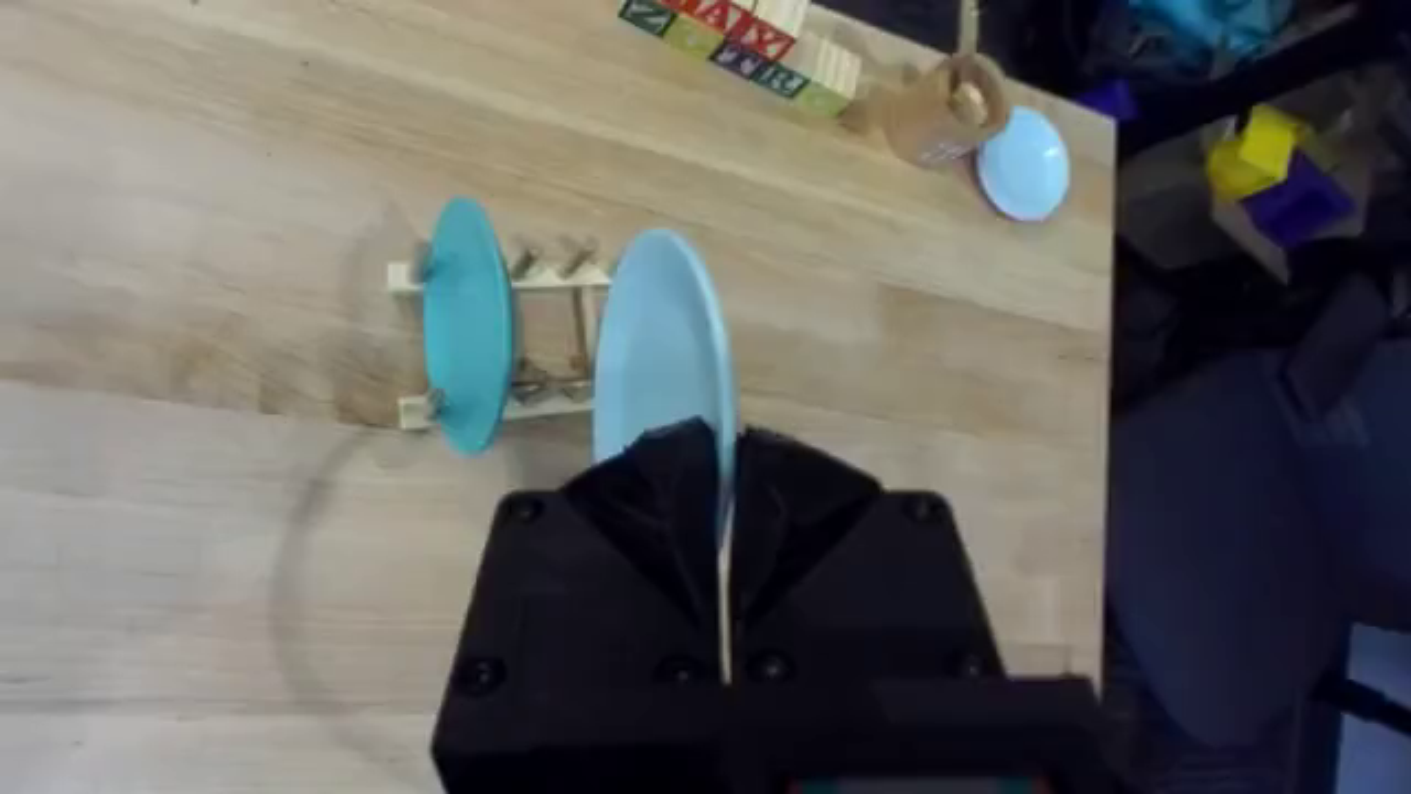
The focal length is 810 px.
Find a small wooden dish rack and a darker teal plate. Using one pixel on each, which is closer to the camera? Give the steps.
Small wooden dish rack: pixel (552, 334), depth ≈ 44.0 cm
Darker teal plate: pixel (466, 325), depth ≈ 35.6 cm
Comparison: 35.6 < 44.0
Closer: darker teal plate
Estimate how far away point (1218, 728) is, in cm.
112.2
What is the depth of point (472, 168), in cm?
43.4
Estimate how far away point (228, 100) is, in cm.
39.0
